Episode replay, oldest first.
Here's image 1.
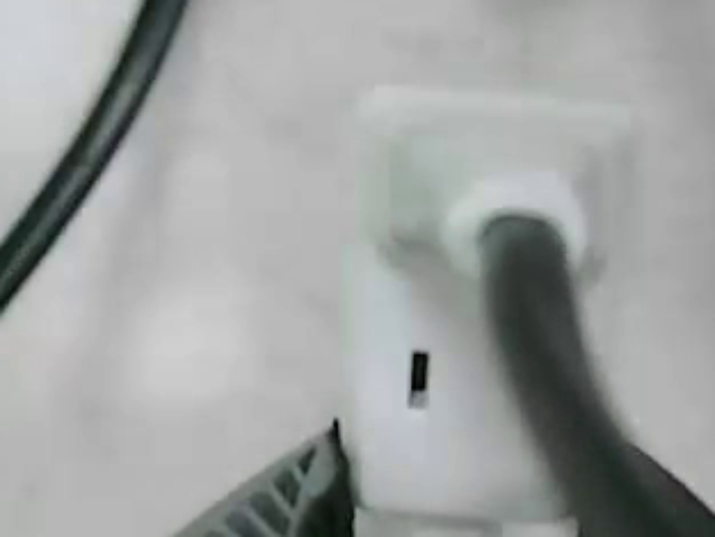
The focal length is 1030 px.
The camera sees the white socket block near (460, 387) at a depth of 10 centimeters.
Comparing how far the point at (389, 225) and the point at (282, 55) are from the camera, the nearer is the point at (389, 225).
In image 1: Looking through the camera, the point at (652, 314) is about 13 centimeters away.
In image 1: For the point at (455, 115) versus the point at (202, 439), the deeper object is the point at (202, 439).
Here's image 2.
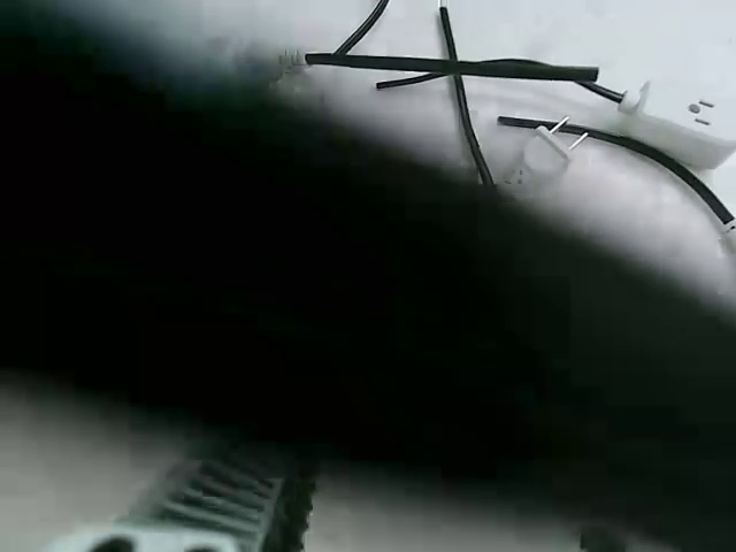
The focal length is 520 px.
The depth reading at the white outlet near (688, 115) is 24 centimeters.
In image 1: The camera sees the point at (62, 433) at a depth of 16 centimeters.
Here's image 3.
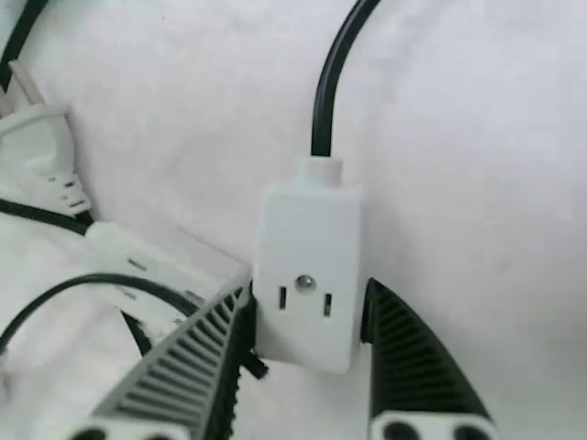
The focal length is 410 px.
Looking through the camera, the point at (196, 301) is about 13 centimeters away.
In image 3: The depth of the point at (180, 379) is 9 centimeters.
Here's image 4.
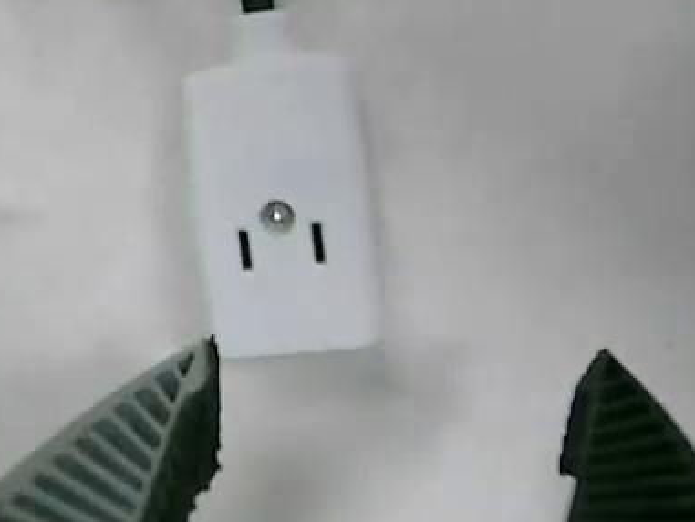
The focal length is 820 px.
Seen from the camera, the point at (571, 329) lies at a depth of 15 centimeters.
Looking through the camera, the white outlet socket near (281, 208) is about 15 centimeters away.
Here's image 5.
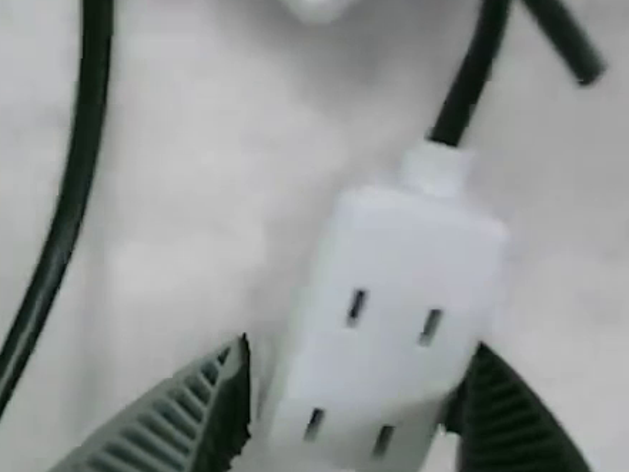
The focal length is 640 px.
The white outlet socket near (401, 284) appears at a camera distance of 10 centimeters.
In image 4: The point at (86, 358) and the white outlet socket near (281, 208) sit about 5 centimeters from each other.
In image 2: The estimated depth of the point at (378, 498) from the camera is 20 centimeters.
